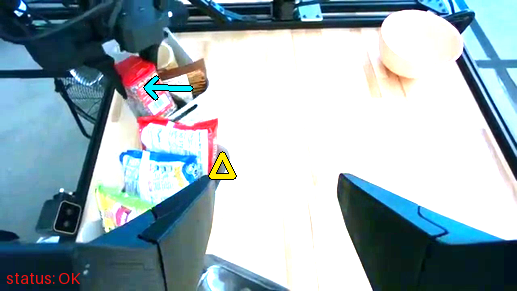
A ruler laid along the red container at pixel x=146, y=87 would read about 0.09 metres.
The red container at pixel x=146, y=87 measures 0.05 metres across.
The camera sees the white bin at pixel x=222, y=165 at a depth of 0.40 metres.
